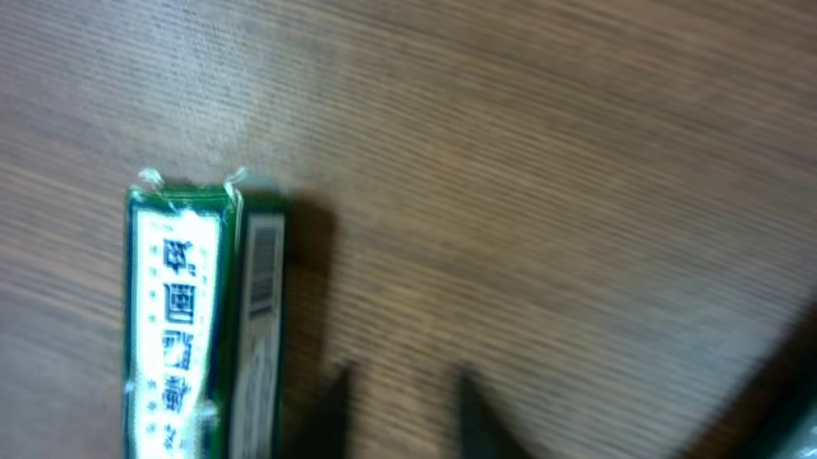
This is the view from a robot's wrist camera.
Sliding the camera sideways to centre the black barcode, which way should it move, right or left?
left
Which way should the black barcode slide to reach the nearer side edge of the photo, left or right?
left
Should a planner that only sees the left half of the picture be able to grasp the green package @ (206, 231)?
yes
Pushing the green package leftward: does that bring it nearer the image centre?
no
